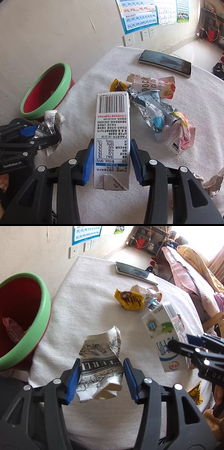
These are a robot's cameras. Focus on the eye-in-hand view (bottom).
(1) Is the crumpled printed paper cup at (100, 364)'s width under 3.4 in?
Solution: yes
(2) For the crumpled printed paper cup at (100, 364) and the white-clothed round table at (86, 295), whose distance to the camera is larger?
Solution: Between the crumpled printed paper cup at (100, 364) and the white-clothed round table at (86, 295), the more distant from the lens is the white-clothed round table.
